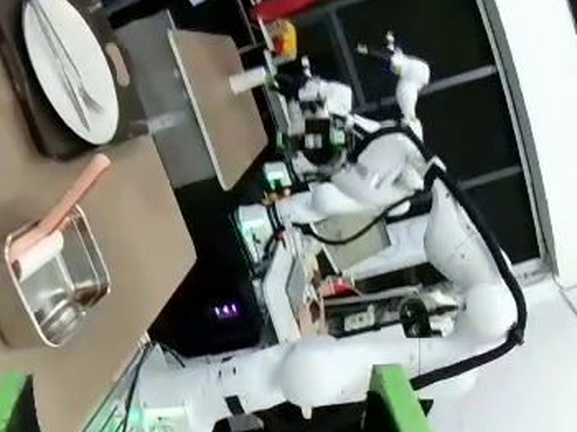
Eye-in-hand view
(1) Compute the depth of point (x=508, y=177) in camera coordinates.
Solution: The camera is 4.41 m from point (x=508, y=177).
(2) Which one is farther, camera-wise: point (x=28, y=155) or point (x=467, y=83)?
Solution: Point (x=467, y=83) sits farther back.
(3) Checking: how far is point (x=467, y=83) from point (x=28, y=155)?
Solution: Looks like 3.98 m.
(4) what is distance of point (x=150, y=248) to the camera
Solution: Looks like 0.99 m.
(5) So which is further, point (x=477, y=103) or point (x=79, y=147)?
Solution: Point (x=477, y=103) is the farther one.
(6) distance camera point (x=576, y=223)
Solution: About 4.13 m from the camera.
